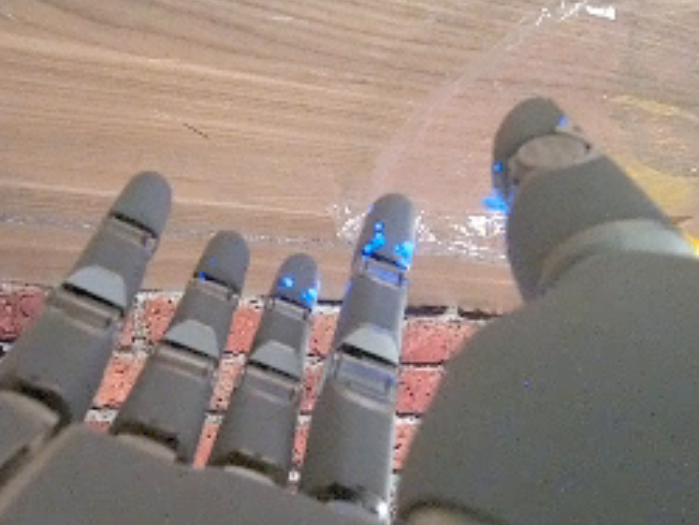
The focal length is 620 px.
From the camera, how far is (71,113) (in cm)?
31.2

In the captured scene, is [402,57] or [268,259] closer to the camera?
[402,57]

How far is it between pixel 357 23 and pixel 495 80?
78 mm

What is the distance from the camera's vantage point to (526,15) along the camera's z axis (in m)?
0.253

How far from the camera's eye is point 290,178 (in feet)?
1.343

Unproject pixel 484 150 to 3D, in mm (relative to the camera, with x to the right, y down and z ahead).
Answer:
(76, -59, 376)

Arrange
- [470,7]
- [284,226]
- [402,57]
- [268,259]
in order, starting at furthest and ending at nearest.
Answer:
[268,259] > [284,226] > [402,57] > [470,7]

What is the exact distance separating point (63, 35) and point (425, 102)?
16.5cm

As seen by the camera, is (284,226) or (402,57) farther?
(284,226)

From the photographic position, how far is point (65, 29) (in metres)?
0.246

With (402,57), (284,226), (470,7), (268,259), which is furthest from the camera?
(268,259)

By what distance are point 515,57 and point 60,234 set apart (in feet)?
1.291

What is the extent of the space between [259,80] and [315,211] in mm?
191

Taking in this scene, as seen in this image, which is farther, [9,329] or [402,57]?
[9,329]

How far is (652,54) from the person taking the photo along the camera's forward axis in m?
0.285

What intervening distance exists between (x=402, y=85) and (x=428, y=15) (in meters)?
0.051

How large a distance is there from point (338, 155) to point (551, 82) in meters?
0.125

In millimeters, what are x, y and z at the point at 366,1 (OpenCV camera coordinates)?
(5, -88, 240)

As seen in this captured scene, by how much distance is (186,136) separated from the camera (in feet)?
1.122

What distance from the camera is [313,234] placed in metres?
0.535

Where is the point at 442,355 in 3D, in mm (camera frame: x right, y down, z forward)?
(127, 124, 890)

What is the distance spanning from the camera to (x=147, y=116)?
318mm

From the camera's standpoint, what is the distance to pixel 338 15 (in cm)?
24.7
